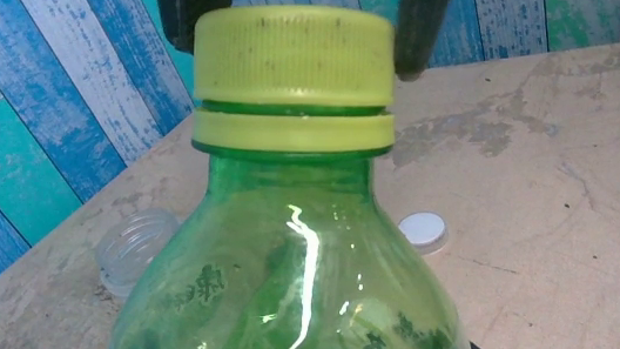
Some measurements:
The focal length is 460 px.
1. Okay, and how long is the yellow-green cap (cm)?
I'd say 2.9 cm.
2. 3.3 cm wide hole, the yellow-green cap pass or not
True or false?
true
3. Compute the depth of the yellow-green cap in camera coordinates. Use cm.
Somewhere near 6.1 cm.
4. How far is the bottle at (285, 341) from where the picture was taken (cm)?
I'd say 5.8 cm.
5. Distance from the yellow-green cap at (300, 56) to the bottle at (285, 341) (cm)?
Roughly 3.7 cm in a straight line.
